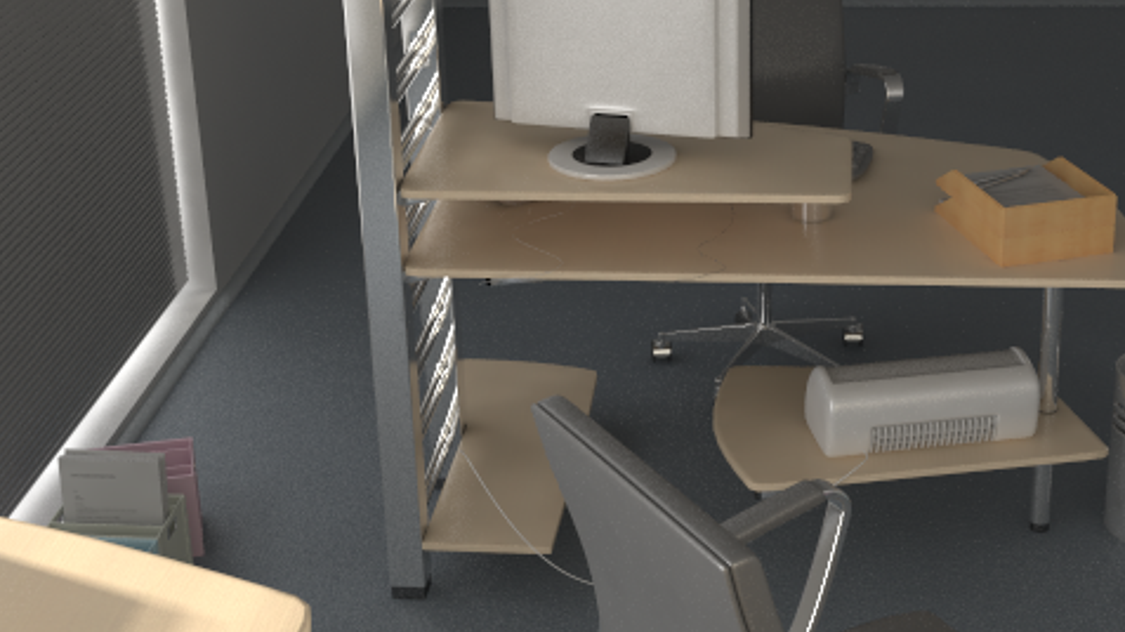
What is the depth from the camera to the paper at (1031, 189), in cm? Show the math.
Opposite edges: (964, 175), (1083, 196)
Actual size across the view ~ 23.0 cm
Size in pixels = sqrt((1083 - 964)**2 + (196 - 175)**2) = 121 px
Focal length ~ 2090 px
Depth = focal length * actual size / size in pixels = 2090 * 23.0 / 121 = 397.3 cm
